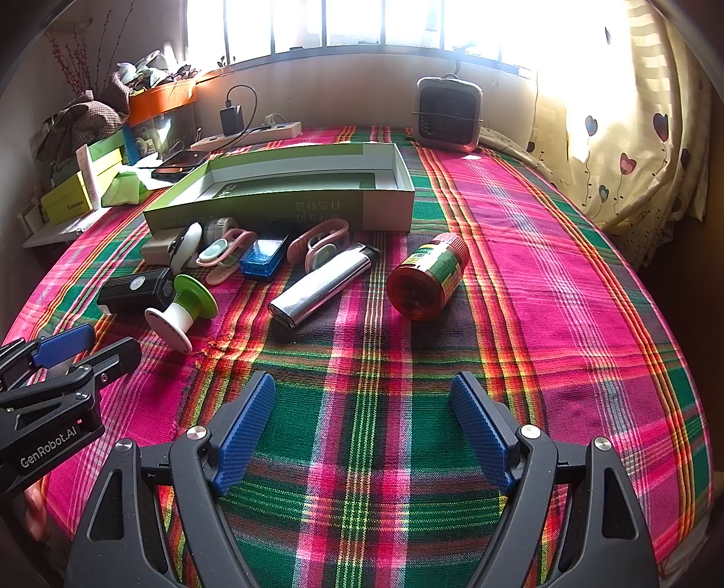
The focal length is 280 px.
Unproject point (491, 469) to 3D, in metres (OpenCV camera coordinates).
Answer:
(0.040, 0.051, 0.067)

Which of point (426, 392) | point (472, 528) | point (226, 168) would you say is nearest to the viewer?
point (472, 528)

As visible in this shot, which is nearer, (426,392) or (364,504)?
(364,504)

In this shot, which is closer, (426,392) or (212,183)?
(426,392)

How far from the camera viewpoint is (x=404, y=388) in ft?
0.400

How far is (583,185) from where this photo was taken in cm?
39.7

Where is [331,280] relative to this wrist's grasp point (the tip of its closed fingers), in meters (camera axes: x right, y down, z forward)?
(-0.018, -0.050, 0.031)

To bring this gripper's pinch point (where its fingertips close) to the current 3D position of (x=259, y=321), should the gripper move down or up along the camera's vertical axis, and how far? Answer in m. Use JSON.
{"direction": "up", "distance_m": 0.026}

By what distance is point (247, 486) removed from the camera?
0.288ft

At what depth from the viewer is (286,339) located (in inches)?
5.58

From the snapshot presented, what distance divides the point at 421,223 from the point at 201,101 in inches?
31.23

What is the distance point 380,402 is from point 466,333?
0.062 metres

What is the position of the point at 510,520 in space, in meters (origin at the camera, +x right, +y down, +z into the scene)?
(0.033, 0.047, 0.040)

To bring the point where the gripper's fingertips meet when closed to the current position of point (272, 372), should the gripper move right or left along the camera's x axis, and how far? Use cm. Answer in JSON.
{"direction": "left", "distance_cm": 4.3}

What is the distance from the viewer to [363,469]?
96 millimetres

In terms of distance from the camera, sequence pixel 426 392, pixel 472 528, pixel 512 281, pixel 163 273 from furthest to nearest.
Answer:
pixel 512 281
pixel 163 273
pixel 426 392
pixel 472 528

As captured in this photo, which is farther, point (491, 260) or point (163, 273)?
point (491, 260)

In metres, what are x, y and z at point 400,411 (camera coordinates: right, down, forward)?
(0.018, 0.047, 0.114)

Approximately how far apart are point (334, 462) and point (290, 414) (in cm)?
2.9

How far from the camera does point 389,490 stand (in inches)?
3.52

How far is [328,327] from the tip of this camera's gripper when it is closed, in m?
0.034

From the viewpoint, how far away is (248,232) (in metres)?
0.182

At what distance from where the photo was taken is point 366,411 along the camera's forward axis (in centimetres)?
11.4

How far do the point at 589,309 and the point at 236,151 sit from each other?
0.593 m

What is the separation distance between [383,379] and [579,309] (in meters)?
0.152

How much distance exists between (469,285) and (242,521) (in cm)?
17.8

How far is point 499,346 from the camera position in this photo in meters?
0.137
